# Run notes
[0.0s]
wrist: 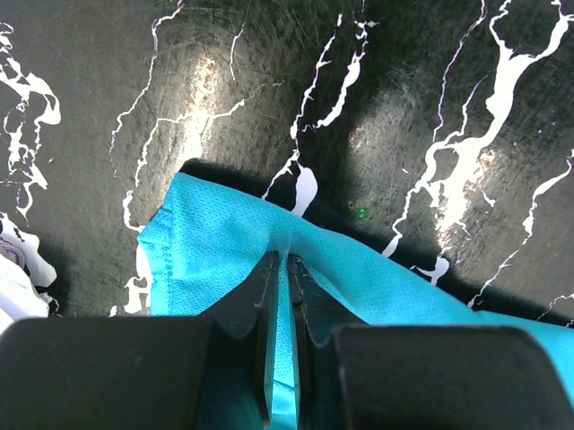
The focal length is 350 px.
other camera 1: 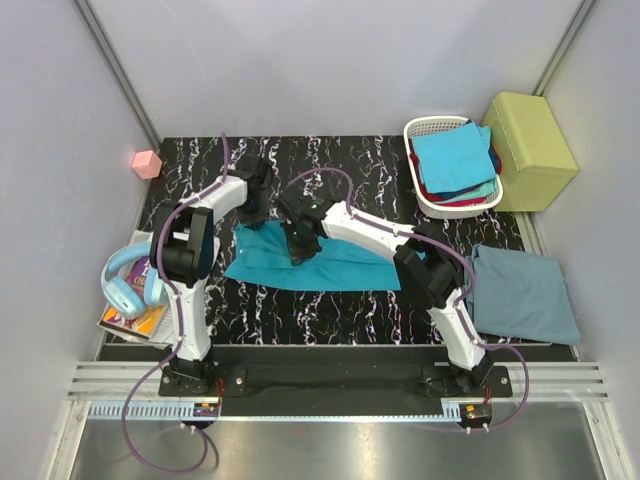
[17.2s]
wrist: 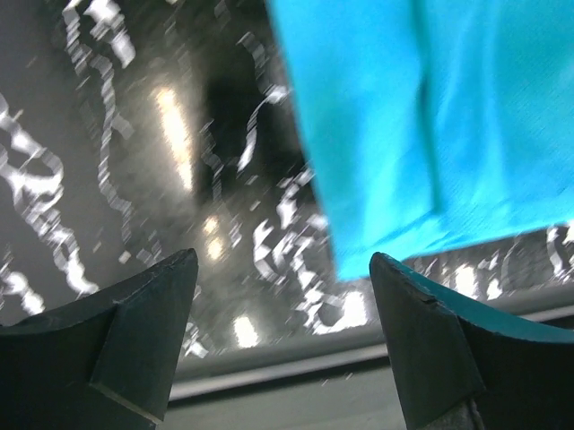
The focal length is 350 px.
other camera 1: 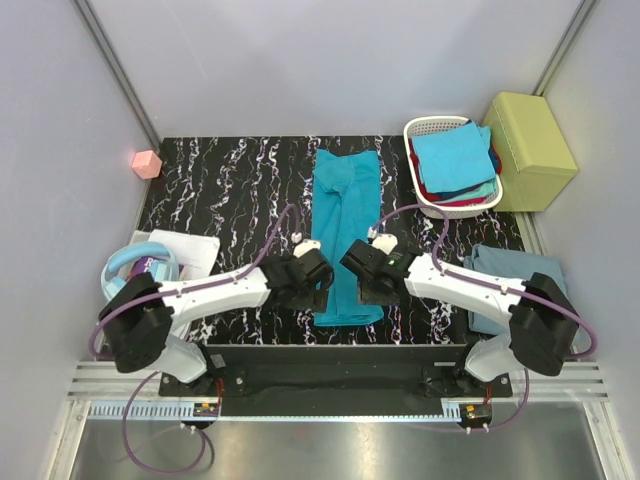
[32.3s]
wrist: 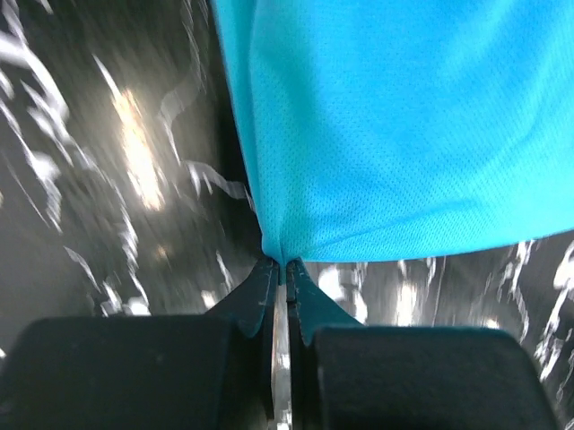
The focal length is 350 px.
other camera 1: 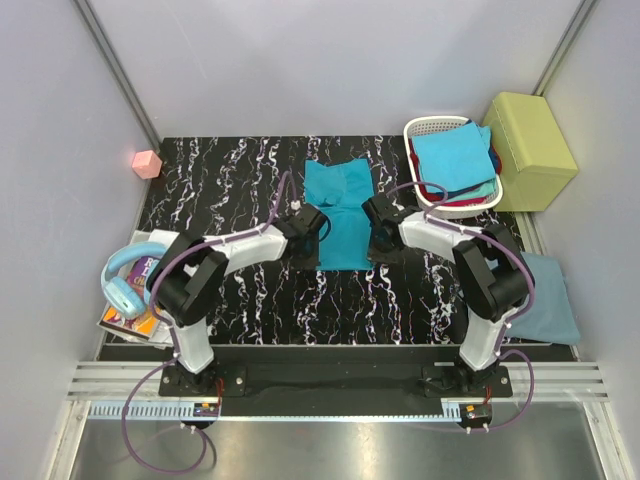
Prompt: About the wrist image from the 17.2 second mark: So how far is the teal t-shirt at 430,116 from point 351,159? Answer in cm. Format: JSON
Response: {"estimate_cm": 4.0}

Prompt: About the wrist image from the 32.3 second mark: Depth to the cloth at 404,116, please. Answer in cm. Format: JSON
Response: {"estimate_cm": 12.4}

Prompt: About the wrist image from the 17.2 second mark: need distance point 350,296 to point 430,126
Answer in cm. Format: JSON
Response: {"estimate_cm": 11.0}

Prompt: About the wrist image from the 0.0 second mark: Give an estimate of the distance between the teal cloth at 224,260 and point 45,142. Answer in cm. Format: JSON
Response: {"estimate_cm": 8.1}

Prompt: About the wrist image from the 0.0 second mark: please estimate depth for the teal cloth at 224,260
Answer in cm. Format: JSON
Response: {"estimate_cm": 14.3}

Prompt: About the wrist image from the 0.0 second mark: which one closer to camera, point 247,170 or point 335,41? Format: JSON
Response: {"estimate": "point 335,41"}

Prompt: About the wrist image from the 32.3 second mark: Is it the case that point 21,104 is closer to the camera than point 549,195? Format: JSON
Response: {"estimate": true}

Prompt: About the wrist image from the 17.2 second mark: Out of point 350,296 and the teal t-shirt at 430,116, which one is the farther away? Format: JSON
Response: {"estimate": "point 350,296"}

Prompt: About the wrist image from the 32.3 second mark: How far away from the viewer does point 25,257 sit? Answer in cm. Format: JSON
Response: {"estimate_cm": 13.5}

